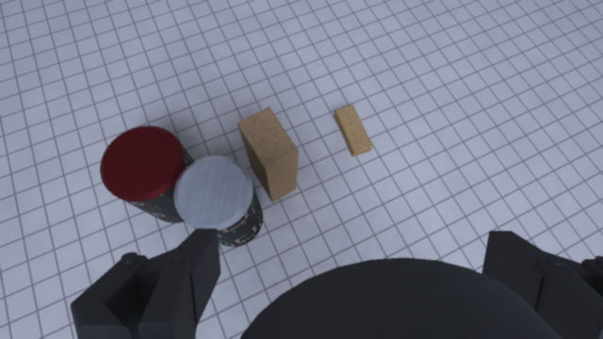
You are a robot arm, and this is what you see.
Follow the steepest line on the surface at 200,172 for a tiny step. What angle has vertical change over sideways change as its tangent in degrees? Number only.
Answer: 0
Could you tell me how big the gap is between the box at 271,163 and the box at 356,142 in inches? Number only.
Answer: 3
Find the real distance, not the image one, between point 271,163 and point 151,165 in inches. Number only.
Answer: 4
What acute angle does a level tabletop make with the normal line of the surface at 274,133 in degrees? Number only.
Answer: 90
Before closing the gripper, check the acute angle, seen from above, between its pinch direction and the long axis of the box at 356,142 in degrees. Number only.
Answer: 70
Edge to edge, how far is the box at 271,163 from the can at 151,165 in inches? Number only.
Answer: 2
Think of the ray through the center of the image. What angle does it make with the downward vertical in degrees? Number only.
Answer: 20
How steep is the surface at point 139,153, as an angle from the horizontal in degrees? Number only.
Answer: 0
